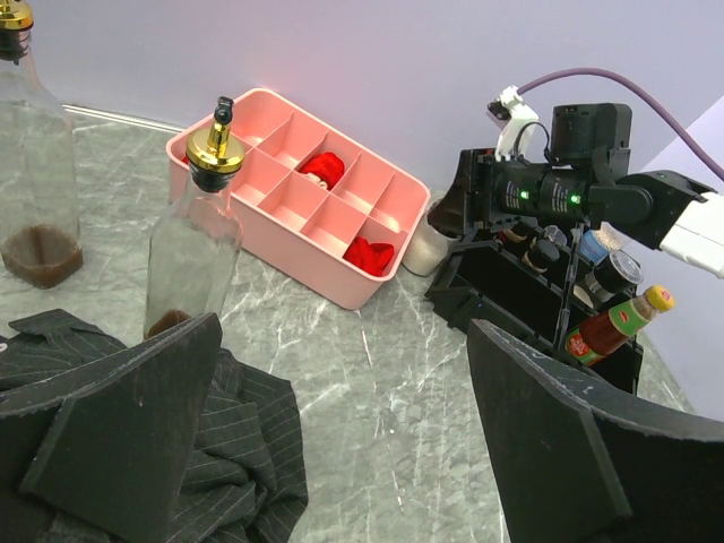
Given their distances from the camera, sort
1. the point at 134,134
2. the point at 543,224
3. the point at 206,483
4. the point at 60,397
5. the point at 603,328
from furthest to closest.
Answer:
the point at 543,224 > the point at 134,134 > the point at 603,328 > the point at 206,483 > the point at 60,397

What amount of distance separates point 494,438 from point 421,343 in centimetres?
47.6

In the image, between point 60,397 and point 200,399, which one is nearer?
point 60,397

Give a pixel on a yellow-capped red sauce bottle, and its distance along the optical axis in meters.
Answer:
(617, 322), 0.551 meters

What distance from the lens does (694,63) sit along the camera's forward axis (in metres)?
0.73

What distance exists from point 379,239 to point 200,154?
14.75 inches

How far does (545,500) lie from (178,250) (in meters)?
0.28

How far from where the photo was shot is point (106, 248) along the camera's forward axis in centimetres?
49.2

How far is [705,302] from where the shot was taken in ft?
2.52

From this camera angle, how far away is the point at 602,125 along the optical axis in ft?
1.39

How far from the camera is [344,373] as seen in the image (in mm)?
515

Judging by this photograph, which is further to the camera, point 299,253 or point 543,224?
point 543,224

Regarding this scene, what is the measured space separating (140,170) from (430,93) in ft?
1.45

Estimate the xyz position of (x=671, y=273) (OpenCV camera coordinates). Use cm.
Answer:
(58.5, -0.2, 82.4)

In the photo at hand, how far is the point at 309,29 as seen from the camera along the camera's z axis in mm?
599

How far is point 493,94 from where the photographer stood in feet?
2.35

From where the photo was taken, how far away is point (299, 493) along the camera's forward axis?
0.40 metres

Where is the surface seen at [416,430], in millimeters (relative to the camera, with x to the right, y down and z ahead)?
(65, 179, 507)
